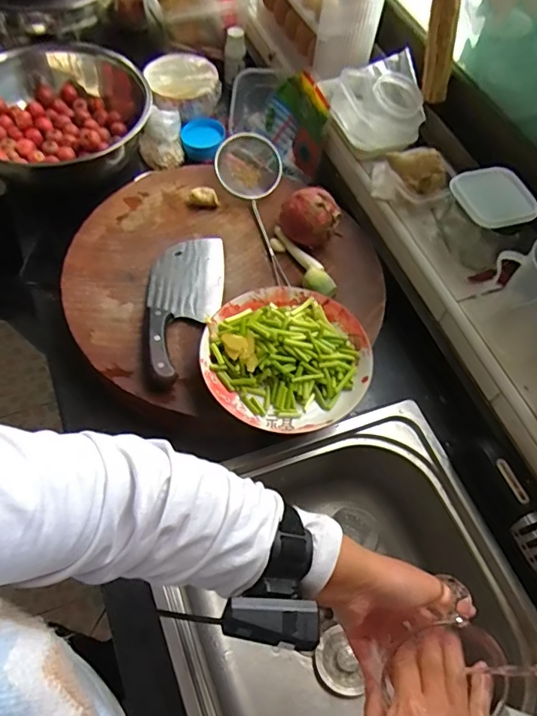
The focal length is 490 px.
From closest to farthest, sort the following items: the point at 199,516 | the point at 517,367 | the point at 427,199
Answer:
the point at 199,516 → the point at 517,367 → the point at 427,199

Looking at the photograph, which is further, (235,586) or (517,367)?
(517,367)

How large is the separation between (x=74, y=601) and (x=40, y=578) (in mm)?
1005

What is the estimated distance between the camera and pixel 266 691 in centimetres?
57.9

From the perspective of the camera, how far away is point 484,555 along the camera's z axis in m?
0.550

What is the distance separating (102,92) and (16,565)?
0.848 meters

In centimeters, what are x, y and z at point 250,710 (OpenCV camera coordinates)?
(-2.3, 44.4, 55.9)

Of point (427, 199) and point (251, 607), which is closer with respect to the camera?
point (251, 607)

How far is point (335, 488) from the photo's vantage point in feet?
2.287

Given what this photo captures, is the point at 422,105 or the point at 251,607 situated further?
the point at 422,105

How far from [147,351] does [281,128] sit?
47.8 centimetres

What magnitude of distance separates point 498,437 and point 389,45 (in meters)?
0.622

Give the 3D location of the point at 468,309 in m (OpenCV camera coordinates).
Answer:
(0.239, -0.052, 0.626)

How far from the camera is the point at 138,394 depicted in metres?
0.574

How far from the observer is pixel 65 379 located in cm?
69.7

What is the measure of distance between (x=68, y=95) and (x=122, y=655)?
2.799 ft

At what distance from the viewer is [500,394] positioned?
22.95 inches

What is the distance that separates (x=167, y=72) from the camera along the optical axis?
0.901 m

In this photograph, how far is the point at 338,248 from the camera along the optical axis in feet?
2.302

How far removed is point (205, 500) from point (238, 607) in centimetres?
8.2

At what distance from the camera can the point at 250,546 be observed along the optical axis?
1.114 ft

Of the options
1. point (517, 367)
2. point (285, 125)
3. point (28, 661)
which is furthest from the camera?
point (285, 125)

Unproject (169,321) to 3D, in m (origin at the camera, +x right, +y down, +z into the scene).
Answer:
(-0.127, -0.041, 0.627)
